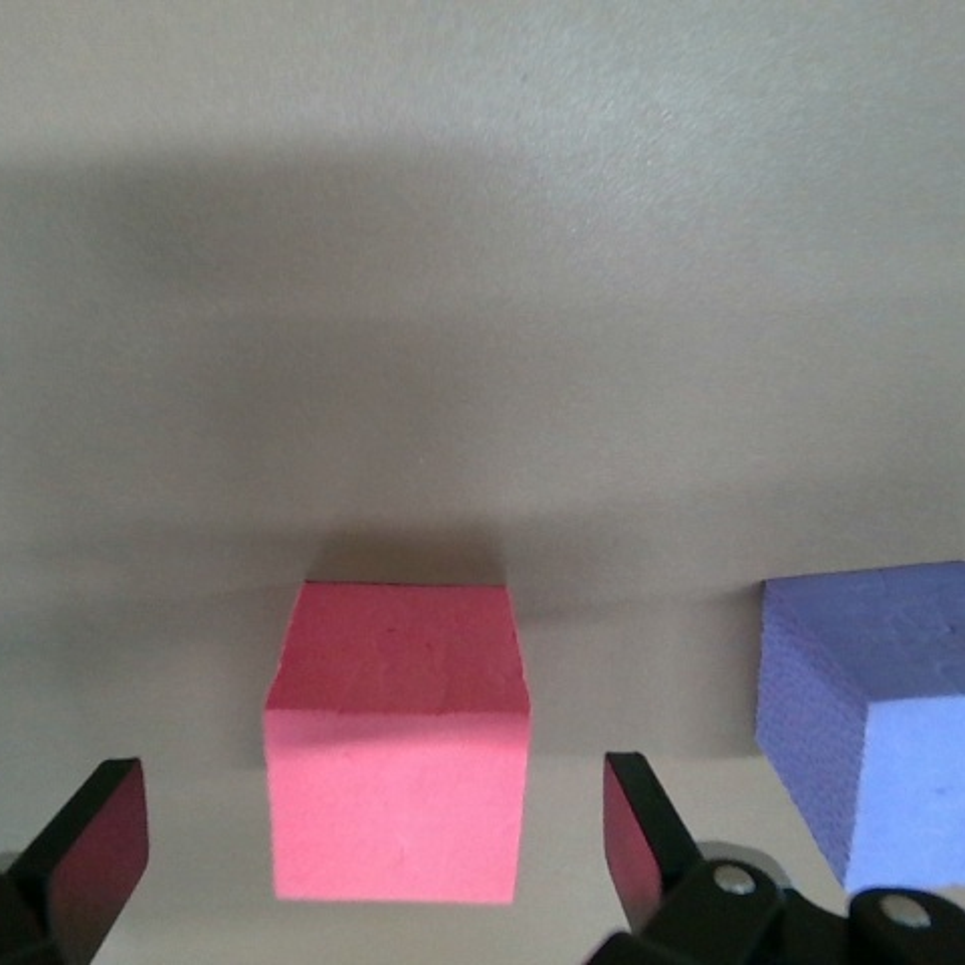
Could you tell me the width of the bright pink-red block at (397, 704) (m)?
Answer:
0.06m
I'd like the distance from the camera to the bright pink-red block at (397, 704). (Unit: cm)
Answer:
Around 18cm.
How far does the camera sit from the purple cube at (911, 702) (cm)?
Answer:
Somewhere near 18cm.
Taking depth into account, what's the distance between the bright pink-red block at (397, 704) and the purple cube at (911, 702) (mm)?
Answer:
That's roughly 117mm.
